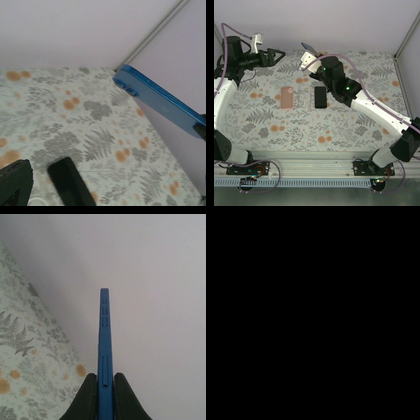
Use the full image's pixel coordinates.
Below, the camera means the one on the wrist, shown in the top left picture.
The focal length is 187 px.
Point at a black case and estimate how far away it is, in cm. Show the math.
Location: (68, 180)
Endpoints: (58, 193), (82, 180)
Apparent size = sqrt((82 - 58)^2 + (193 - 180)^2) = 27 px
Real size: about 6.6 cm
Distance from the camera = focal length * real size / apparent size = 187 * 6.6 / 27 = 45.7 cm
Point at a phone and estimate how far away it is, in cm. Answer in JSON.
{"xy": [156, 101], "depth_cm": 21.0}
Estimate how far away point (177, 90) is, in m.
0.83
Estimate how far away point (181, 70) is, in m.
0.81
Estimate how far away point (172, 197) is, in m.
0.66
